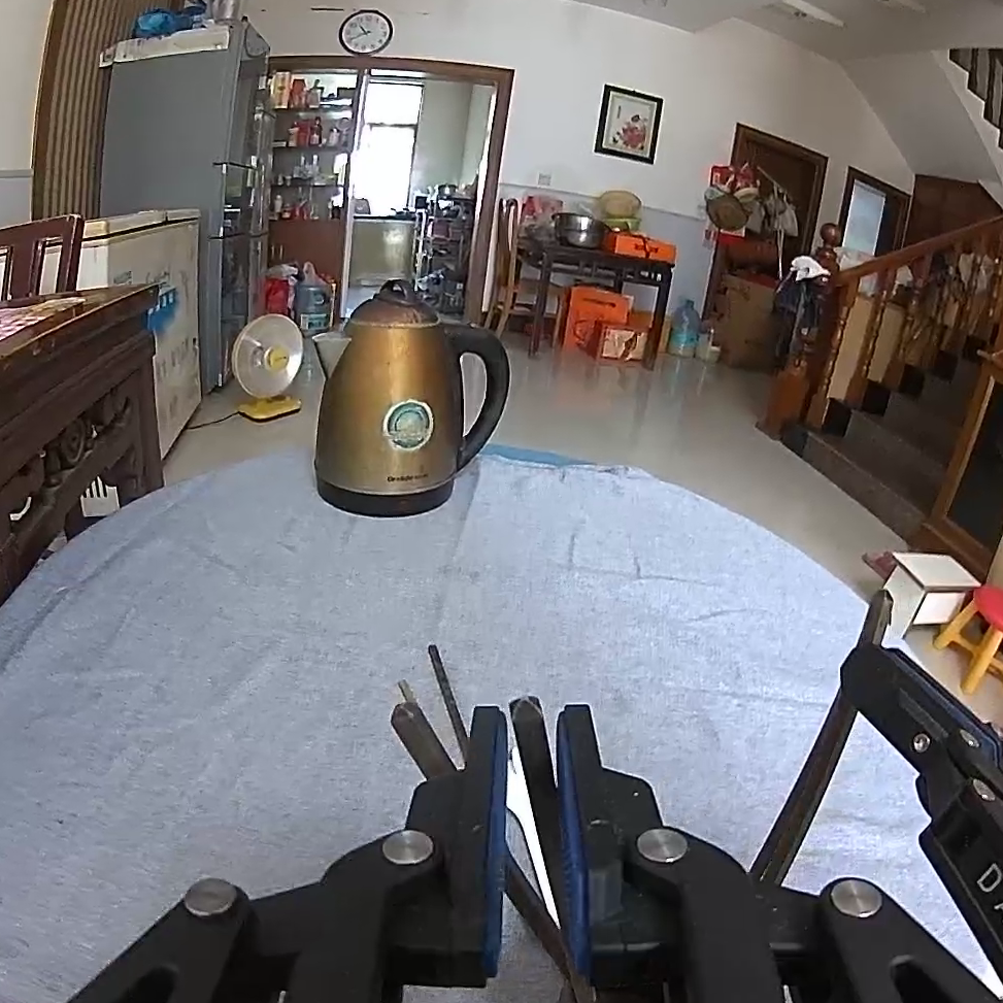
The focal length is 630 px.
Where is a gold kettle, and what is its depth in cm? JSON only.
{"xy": [390, 453], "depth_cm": 60.8}
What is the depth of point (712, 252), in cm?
434.8
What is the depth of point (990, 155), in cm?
310.6
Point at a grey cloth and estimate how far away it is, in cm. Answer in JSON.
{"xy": [172, 708], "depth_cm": 37.9}
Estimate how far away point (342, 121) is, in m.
3.410
